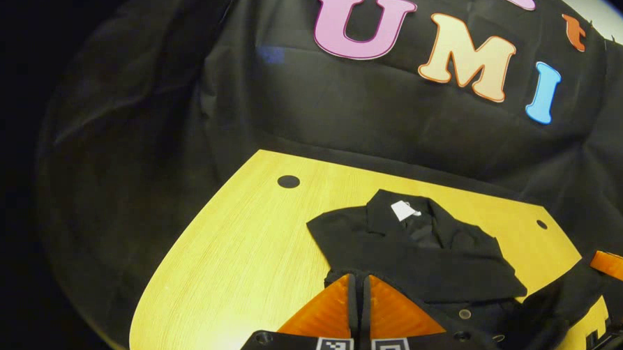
Query: How far into the scene is the point at 347,203, counting from the camera?
Result: 45.9 cm
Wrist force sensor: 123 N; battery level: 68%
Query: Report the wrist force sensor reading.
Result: 123 N
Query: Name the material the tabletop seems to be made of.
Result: Wood or wood laminate
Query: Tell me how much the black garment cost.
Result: I can't tell the garment's price from a photo.
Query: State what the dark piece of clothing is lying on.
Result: The light wooden tabletop
Query: farther from camera: the point at 529,65 or the buttons near 465,314?
Result: the point at 529,65
Query: Say whether the black garment near 430,258 is located less than 39 cm from the camera that shot this.
Result: yes
